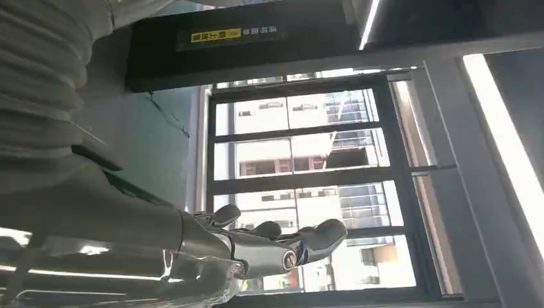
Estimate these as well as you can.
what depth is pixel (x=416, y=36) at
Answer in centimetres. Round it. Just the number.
45
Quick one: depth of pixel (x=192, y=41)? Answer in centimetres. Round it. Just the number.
50
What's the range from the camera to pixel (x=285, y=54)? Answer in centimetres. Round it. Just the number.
48
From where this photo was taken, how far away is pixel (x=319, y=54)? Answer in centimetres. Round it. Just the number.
47
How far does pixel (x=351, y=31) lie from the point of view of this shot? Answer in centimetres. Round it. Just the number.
47
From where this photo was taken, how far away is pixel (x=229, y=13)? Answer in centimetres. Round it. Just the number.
52
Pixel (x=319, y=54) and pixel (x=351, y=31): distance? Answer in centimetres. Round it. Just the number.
7
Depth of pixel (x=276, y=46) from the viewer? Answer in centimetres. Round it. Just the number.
48
